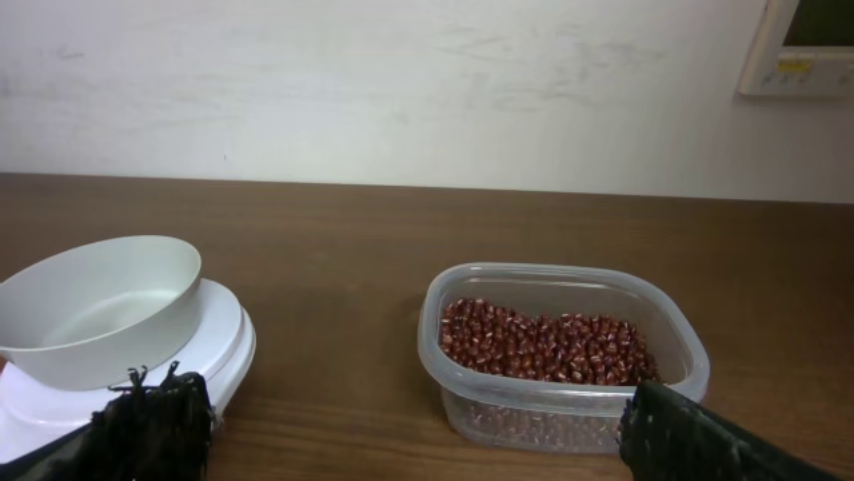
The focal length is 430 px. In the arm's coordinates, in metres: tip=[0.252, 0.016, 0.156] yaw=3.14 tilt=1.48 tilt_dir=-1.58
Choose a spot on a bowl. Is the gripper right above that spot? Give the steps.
Bowl: at (99, 306)
Spot straight below the gripper: below the image
Error right in the image: about -0.242 m
Error up in the image: about 0.187 m
Image right, in the arm's axes = (cos(yaw), sin(yaw)) = (cos(3.14), sin(3.14)) = (-1.000, 0.002)
Image up, in the arm's axes = (-sin(yaw), cos(yaw)) = (-0.002, -1.000)
Move = error right * image right + error up * image up = -0.242 * (-1.000, 0.002) + 0.187 * (-0.002, -1.000) = (0.242, -0.187) m
Goal = tip + move = (0.252, 0.016) + (0.242, -0.187) = (0.494, -0.171) m
Length of the move = sqrt(0.242^2 + (-0.187)^2) = 0.306 m
Lined up (within 0.02 m)? 0.306 >= 0.02, so no
